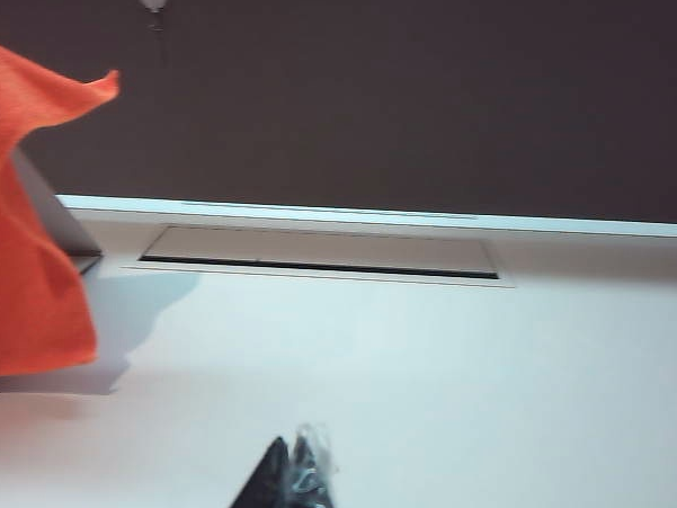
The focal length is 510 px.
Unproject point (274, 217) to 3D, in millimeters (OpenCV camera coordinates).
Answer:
(-80, -45, 639)

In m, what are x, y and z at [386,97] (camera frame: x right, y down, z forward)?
(0.054, -0.173, 0.564)

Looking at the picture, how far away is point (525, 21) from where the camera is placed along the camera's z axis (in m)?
0.52

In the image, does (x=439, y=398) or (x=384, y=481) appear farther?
(x=439, y=398)

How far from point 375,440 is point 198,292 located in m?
0.23

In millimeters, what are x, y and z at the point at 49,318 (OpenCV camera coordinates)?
(-188, 42, 336)

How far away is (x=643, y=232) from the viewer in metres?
0.62

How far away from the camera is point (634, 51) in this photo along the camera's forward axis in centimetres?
53.0

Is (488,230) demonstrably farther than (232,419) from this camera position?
Yes

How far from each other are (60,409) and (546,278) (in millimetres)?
446

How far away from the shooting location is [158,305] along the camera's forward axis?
458mm

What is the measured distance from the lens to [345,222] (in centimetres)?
63.5

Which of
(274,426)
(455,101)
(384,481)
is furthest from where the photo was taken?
(455,101)

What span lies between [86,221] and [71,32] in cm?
21.1

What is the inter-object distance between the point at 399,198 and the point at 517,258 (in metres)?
0.15

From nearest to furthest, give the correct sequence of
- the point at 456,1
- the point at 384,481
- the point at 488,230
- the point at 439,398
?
the point at 384,481 → the point at 439,398 → the point at 456,1 → the point at 488,230

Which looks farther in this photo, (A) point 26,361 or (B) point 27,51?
(B) point 27,51

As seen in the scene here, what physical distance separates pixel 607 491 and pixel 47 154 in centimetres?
64.8

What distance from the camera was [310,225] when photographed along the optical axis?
2.050 feet

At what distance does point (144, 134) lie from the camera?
0.60 metres

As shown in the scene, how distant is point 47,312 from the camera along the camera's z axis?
335mm

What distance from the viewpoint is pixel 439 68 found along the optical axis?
21.55 inches

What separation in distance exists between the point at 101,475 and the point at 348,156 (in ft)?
1.36
